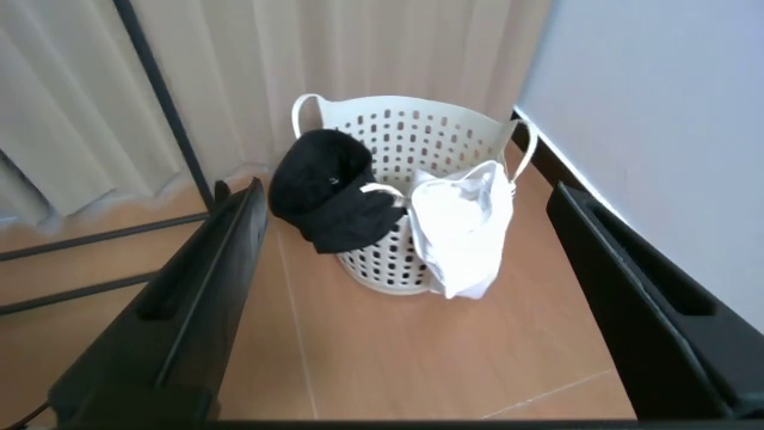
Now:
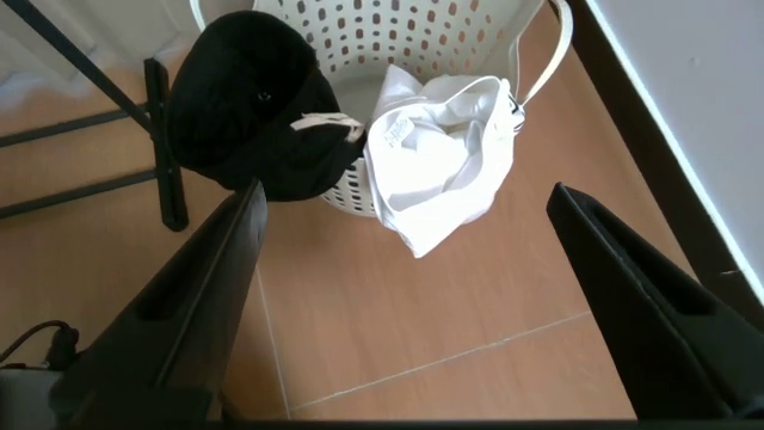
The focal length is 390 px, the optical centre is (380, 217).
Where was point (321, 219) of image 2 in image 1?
[356, 298]
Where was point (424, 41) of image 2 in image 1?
[433, 163]
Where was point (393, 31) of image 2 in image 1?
[410, 157]
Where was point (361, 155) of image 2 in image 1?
[405, 213]
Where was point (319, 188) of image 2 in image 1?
[377, 233]
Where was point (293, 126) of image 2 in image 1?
[361, 189]
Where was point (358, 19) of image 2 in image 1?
[386, 148]
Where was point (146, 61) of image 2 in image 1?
[217, 182]
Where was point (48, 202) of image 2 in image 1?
[122, 285]
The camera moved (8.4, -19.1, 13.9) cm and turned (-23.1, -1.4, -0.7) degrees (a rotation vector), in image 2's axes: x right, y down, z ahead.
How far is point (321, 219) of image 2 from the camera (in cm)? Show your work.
Same point in image 1: (356, 298)
Lens distortion: small
Corrected for the turn = (356, 298) rotated by (23.1, 1.4, 0.7) degrees = (366, 138)
Disparity in y = 138 - 219 = -81 px
Pixels from centre = 138 - 217 = -79 px
Depth = (focal length * move down - pixels from centre * move ahead) / disparity = (390 * (-19.1) - (-79) * 13.9) / (-81) = (-7449 - (-1098.1)) / (-81) = -6350.9 / (-81) = 78.4 cm
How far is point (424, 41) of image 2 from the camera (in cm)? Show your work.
Same point in image 1: (433, 163)
Lens distortion: small
Corrected for the turn = (433, 163) rotated by (23.1, 1.4, 0.7) degrees = (454, -17)
Disparity in y = -17 - 41 = -58 px
Pixels from centre = -17 - 217 = -234 px
Depth = (focal length * move down - pixels from centre * move ahead) / disparity = (390 * (-19.1) - (-234) * 13.9) / (-58) = (-7449 - (-3252.6)) / (-58) = -4196.4 / (-58) = 72.4 cm
